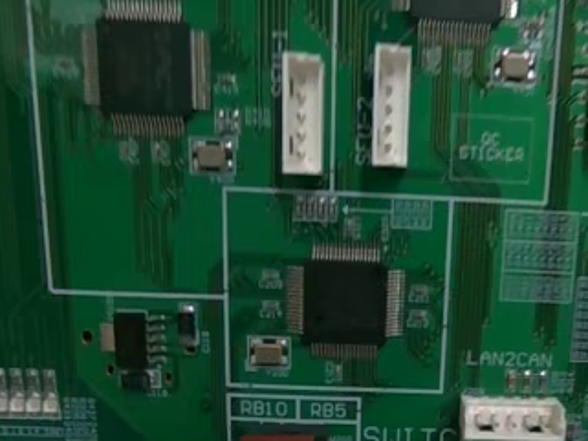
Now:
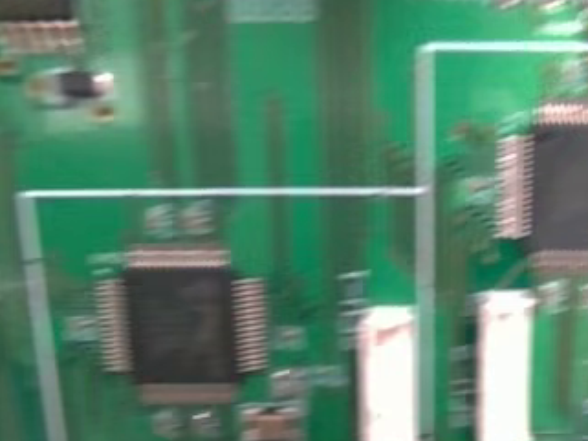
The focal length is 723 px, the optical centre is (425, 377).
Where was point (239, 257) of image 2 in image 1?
[190, 14]
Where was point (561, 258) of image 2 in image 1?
[438, 28]
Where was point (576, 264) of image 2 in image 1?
[449, 34]
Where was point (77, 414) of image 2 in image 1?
[57, 139]
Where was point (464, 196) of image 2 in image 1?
out of view
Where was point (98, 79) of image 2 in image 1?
out of view
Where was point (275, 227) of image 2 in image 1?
out of view
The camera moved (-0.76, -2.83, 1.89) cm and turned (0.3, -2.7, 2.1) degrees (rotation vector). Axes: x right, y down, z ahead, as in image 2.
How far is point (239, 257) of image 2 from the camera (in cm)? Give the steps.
Match in image 1: (190, 14)
Lens distortion: small
Without the rotation = (190, 14) rotated by (-0.3, 2.7, -2.1) degrees = (215, 32)
Parallax in y = 32 - 257 = -225 px
Pixels from centre = 32 - 377 = -345 px
Depth = (focal length · move down - pixels from centre · move ahead) / parallax = (723 · (-2.83) - (-345) · 1.89) / (-225) = (-2046.09 - (-652.05)) / (-225) = -1394.04 / (-225) = 6.2 cm
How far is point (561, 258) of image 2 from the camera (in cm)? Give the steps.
Match in image 1: (438, 28)
Lens distortion: small
Without the rotation = (438, 28) rotated by (-0.3, 2.7, -2.1) degrees = (459, 31)
Parallax in y = 31 - 258 = -227 px
Pixels from centre = 31 - 377 = -346 px
Depth = (focal length · move down - pixels from centre · move ahead) / parallax = (723 · (-2.83) - (-346) · 1.89) / (-227) = (-2046.09 - (-653.94)) / (-227) = -1392.15 / (-227) = 6.1 cm
